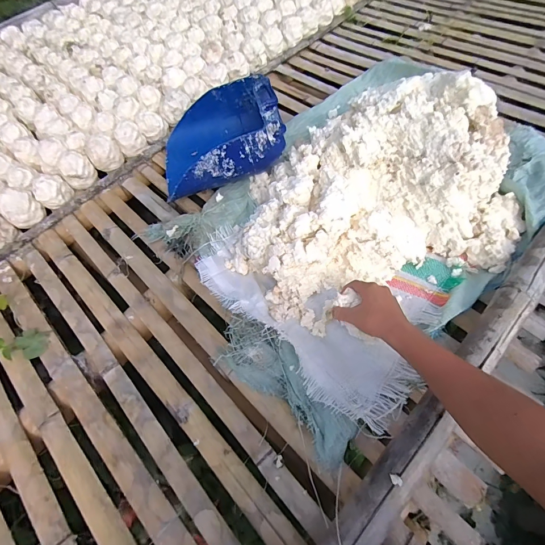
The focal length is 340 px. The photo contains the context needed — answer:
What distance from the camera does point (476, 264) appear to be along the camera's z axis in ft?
2.209

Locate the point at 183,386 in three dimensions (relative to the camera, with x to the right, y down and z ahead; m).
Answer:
(-0.169, 0.215, 0.638)

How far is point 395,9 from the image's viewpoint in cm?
122.6

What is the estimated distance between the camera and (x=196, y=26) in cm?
117.4

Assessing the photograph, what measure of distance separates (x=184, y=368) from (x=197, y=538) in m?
0.264

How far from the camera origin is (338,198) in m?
0.670

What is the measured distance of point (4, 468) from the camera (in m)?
0.592

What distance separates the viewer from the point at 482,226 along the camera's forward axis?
2.199 ft

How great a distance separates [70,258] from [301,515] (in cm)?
73.2

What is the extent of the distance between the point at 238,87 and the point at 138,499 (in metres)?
0.934

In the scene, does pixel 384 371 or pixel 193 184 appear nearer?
pixel 384 371

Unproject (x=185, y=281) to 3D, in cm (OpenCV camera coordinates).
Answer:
(-19.4, 2.0, 75.7)

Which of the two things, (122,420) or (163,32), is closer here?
(122,420)

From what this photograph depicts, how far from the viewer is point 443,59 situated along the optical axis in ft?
3.441

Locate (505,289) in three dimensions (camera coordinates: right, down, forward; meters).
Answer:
(0.395, 0.028, 0.571)

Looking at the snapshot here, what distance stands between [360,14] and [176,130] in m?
0.855

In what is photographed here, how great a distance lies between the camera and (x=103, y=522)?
0.528 metres

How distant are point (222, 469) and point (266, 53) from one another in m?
1.199

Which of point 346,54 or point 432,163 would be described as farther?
point 346,54

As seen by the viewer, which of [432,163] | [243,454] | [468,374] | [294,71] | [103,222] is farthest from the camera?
[294,71]

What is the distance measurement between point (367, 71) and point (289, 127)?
308mm

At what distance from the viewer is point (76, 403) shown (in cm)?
63.4

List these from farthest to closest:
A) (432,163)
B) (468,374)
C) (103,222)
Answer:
1. (103,222)
2. (432,163)
3. (468,374)
